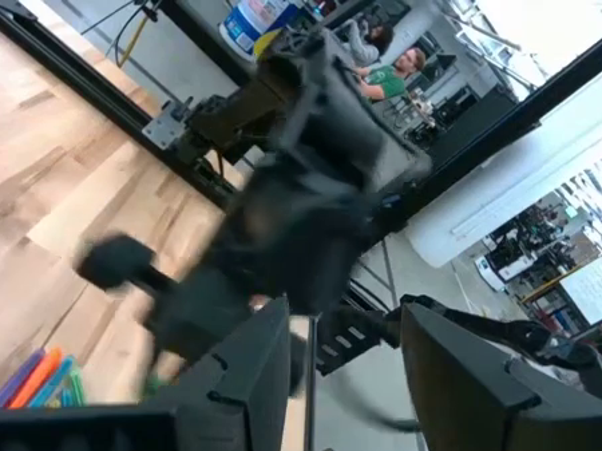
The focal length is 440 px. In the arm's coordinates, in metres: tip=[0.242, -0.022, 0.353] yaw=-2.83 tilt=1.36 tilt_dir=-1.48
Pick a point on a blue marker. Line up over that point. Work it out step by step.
Blue marker: at (54, 383)
Spot straight below the gripper: below the picture
Error right in the picture ≈ 0.007 m
Error up in the picture ≈ 0.155 m
Picture right, in the arm's axes = (cos(yaw), sin(yaw)) = (cos(-2.83), sin(-2.83)) = (-0.952, -0.307)
Picture up, in the arm's axes = (-sin(yaw), cos(yaw)) = (0.307, -0.952)
Move = error right × picture right + error up × picture up = 0.007 × (-0.952, -0.307) + 0.155 × (0.307, -0.952) = (0.041, -0.150) m
New position = tip + move = (0.242, -0.022) + (0.041, -0.150) = (0.283, -0.172) m
Distance to move = √(0.041² + (-0.150)²) = 0.156 m
Lined up already (within 0.02 m)? 0.156 ≥ 0.02, so no
